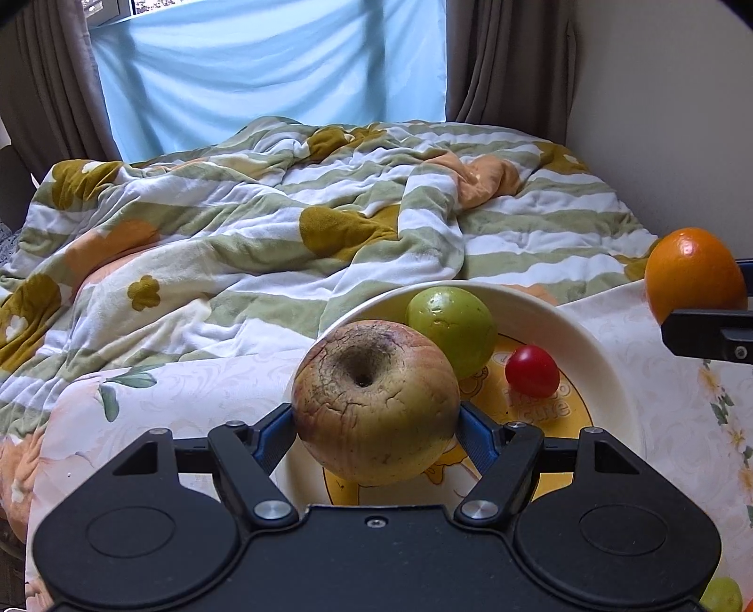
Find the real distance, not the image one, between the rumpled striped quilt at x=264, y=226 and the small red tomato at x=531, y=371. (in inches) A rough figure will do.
Approx. 20 inches.
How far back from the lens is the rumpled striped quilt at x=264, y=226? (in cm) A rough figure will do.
Approx. 56 centimetres.
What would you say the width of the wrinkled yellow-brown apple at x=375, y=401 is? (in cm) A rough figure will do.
Approx. 6 centimetres.
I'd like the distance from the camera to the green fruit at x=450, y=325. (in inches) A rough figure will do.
Approx. 7 inches.
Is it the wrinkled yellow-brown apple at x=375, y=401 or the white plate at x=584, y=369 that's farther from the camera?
The white plate.
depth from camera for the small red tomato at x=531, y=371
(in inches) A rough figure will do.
Approx. 7 inches.
